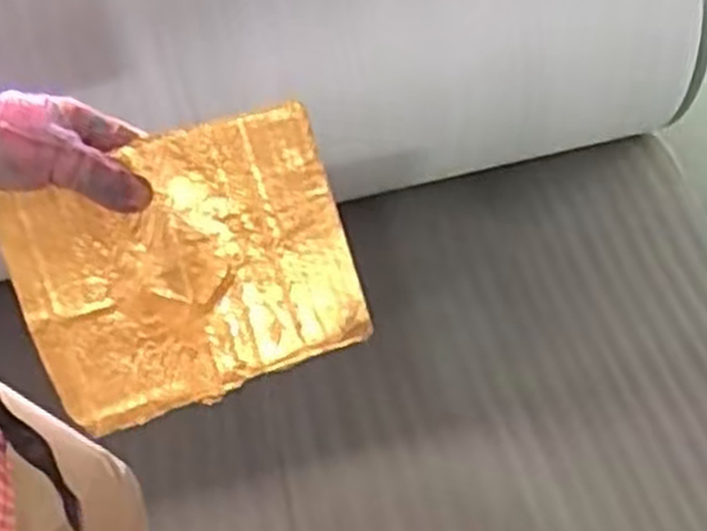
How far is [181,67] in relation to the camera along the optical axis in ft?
4.063

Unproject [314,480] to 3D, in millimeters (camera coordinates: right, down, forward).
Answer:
(-55, 300, 1271)

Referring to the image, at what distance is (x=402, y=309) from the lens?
54.95 inches

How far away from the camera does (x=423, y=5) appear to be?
1.252 metres

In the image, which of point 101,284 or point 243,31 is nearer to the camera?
point 101,284

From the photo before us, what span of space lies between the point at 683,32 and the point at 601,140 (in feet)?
0.894

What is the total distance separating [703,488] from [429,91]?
0.695 metres

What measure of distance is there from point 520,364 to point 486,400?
0.077 metres

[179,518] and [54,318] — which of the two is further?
[179,518]

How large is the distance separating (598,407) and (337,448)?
1.295ft

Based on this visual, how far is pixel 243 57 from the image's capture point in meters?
1.219

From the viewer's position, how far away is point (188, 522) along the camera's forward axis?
125.9cm

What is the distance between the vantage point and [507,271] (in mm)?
1429

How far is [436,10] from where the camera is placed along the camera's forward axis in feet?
4.148

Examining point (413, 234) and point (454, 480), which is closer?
point (454, 480)

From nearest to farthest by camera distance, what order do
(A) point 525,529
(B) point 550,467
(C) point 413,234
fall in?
(A) point 525,529 → (B) point 550,467 → (C) point 413,234

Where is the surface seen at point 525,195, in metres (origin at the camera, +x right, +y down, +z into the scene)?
(0.286, -0.116, 1.509)

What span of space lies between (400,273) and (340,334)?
892mm

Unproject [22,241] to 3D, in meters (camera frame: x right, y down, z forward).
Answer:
(-0.168, -0.012, 0.463)

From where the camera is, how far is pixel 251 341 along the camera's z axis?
1.648 feet

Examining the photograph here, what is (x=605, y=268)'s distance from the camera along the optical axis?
145.6 cm

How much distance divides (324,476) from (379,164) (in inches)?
20.49

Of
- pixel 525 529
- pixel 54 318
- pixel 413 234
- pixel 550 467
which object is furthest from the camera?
pixel 413 234
